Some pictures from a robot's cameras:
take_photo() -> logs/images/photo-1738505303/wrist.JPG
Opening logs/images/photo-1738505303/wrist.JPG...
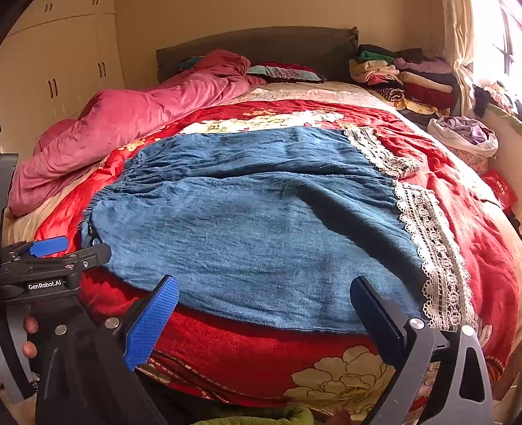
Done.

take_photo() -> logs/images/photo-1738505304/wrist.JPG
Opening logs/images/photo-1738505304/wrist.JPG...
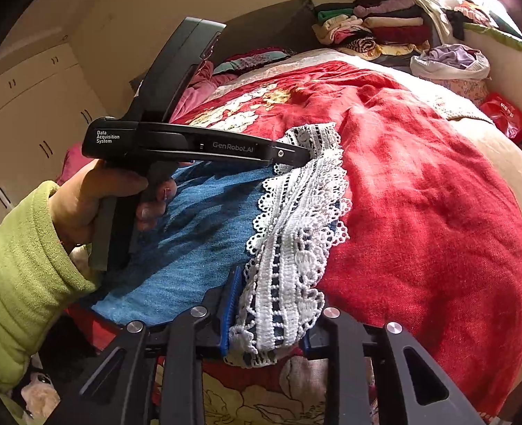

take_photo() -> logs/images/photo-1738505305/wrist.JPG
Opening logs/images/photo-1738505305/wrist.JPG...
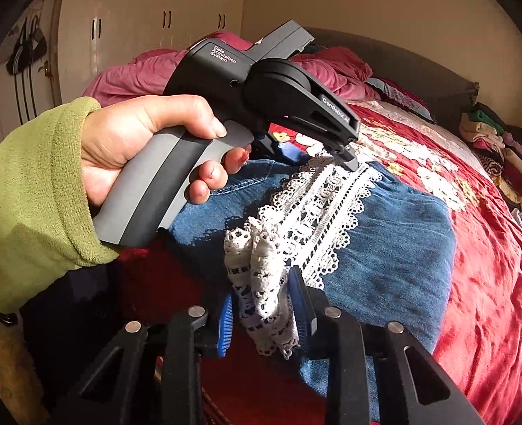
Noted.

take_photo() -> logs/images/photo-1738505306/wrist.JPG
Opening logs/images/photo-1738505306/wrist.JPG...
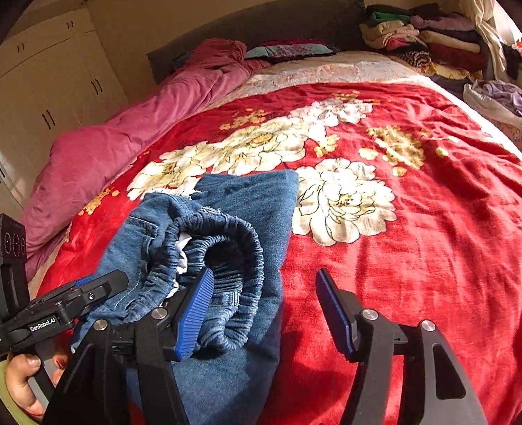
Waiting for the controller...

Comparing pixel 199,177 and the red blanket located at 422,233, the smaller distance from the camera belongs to the red blanket located at 422,233.
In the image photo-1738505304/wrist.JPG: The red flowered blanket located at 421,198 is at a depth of 4.4 inches.
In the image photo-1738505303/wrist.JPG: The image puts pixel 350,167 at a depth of 10.5 inches.
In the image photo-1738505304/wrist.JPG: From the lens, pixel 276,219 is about 5.2 inches away.
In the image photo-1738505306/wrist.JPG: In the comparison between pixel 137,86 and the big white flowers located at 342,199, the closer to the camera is the big white flowers located at 342,199.
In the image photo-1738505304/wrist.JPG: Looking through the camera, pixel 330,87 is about 10.6 inches away.
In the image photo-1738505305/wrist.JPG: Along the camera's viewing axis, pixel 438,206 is 6.5 inches out.
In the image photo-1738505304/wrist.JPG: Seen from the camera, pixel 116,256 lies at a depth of 5.9 inches.
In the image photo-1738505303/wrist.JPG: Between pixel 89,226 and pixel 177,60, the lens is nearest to pixel 89,226.
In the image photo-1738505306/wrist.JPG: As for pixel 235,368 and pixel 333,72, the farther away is pixel 333,72.
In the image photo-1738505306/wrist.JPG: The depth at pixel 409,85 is 13.8 inches.
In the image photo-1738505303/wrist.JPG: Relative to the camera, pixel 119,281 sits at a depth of 7.5 inches.
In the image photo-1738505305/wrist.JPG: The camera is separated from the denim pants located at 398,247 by 5.6 inches.
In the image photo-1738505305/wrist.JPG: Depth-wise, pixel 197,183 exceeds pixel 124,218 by 1.0 inches.
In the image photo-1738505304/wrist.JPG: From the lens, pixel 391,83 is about 8.4 inches away.
